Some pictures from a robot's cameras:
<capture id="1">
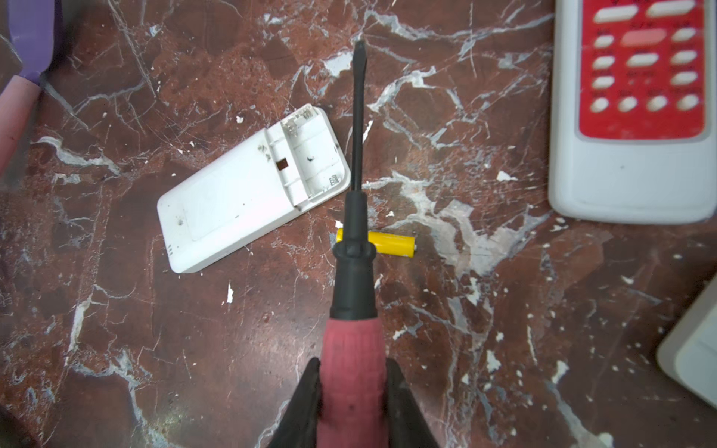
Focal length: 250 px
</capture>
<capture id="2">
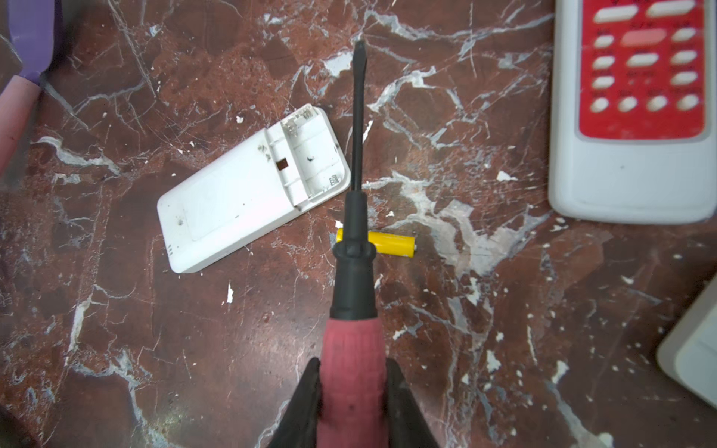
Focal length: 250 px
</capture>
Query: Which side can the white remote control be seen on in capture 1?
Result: Left.
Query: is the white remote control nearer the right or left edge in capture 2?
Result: Left.
